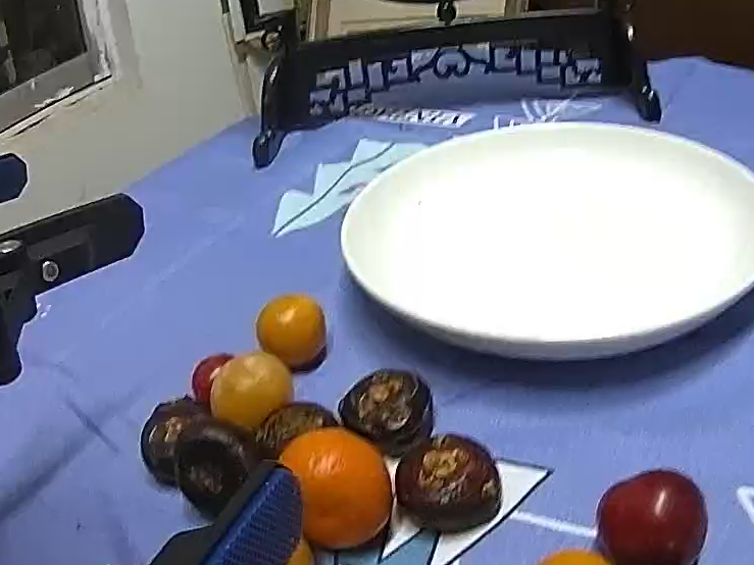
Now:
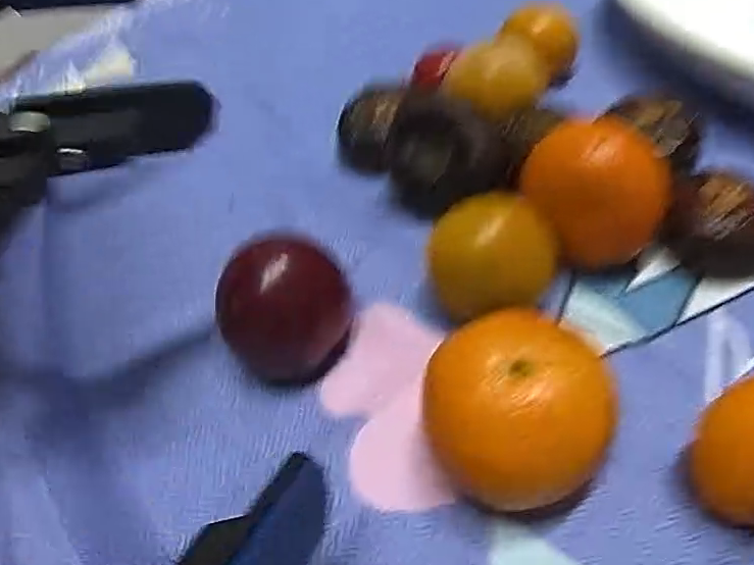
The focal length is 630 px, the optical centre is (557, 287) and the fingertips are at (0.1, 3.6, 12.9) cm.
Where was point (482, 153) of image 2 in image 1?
[246, 462]
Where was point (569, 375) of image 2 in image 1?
out of view
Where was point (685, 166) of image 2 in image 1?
[416, 437]
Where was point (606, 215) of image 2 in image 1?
[339, 516]
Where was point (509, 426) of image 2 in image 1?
out of view
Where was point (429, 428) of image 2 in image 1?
out of view
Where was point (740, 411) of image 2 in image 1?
out of view
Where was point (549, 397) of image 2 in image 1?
out of view
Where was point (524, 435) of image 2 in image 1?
out of view
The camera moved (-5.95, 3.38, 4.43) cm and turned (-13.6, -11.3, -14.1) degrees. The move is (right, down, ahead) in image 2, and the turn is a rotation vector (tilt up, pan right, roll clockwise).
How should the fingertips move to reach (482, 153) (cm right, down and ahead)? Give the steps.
In image 1: (246, 462)
Lens distortion: too large to triangulate
Depth by eye ≈ 20.0 cm
Right of the camera = (x - centre x) × depth / focal length = (482 - 557) × 20.0 / 630 = -2.4 cm
Down from the camera = (y - centre y) × depth / focal length = (153 - 287) × 20.0 / 630 = -4.3 cm
From the fingertips = (right, down, depth) - fingertips = (-2.4, -4.3, 20.0) - (0.1, 3.6, 12.9) = (-2.5, -7.9, 7.1) cm
Between the fingers? no
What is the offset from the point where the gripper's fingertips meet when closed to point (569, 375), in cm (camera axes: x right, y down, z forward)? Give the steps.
In image 1: out of view, so can't triangulate
Depth by eye ≈ 13.3 cm
Right of the camera = (x - centre x) × depth / focal length = (569 - 557) × 13.3 / 630 = 0.3 cm
Down from the camera = (y - centre y) × depth / focal length = (375 - 287) × 13.3 / 630 = 1.9 cm
From the fingertips = (right, down, depth) - fingertips = (0.3, 1.9, 13.3) - (0.1, 3.6, 12.9) = (0.2, -1.7, 0.4) cm
Between the fingers? maybe
